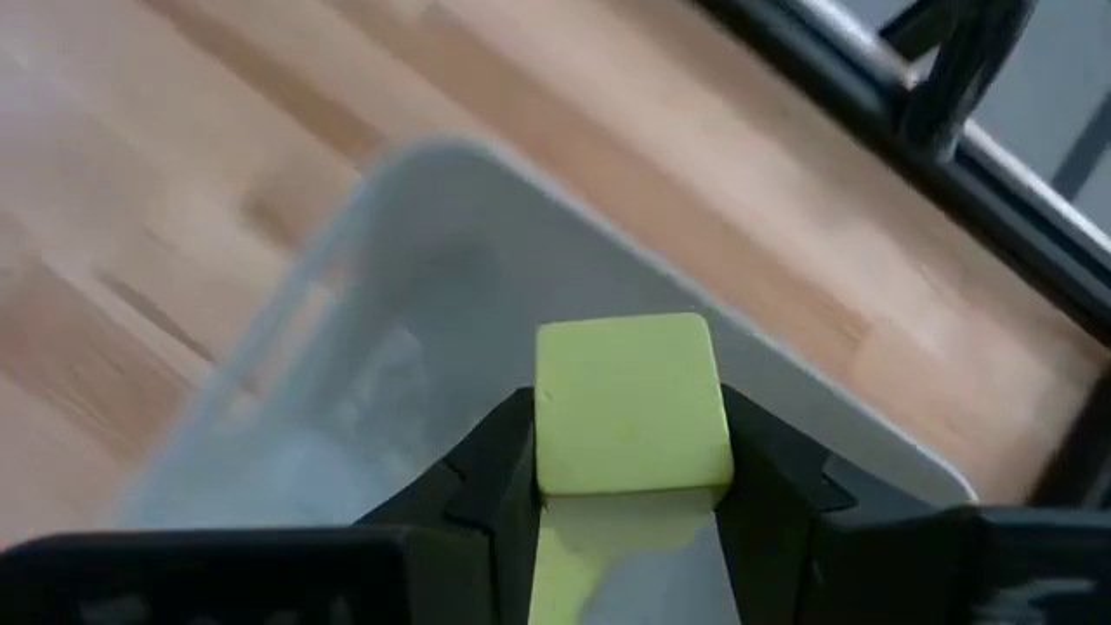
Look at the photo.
- From this photo, how wide is the lime green block?
- Around 2.9 cm across.
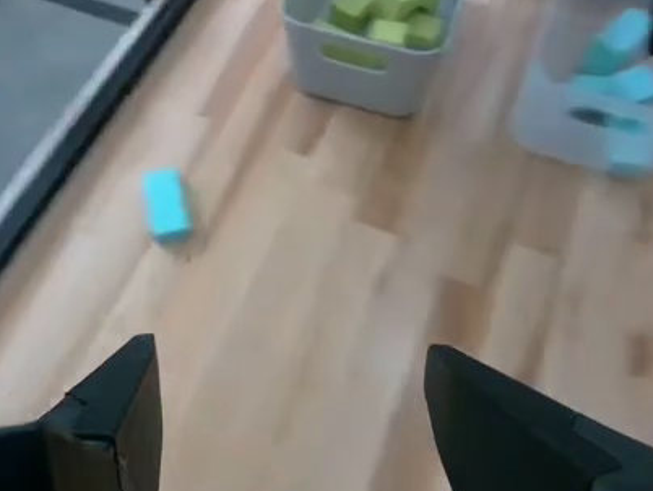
- From this photo, how wide is the light blue block at (171, 226)?
- Around 3.2 cm across.
